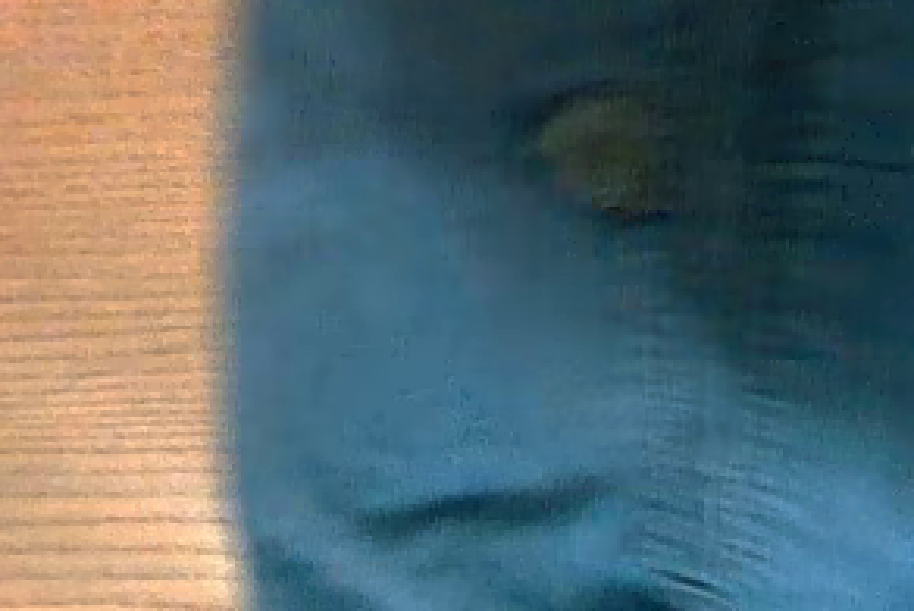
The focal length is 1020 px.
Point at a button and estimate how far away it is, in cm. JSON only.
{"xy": [599, 142], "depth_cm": 22.6}
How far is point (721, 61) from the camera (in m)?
0.219
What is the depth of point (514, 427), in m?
0.241
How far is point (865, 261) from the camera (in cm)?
23.2
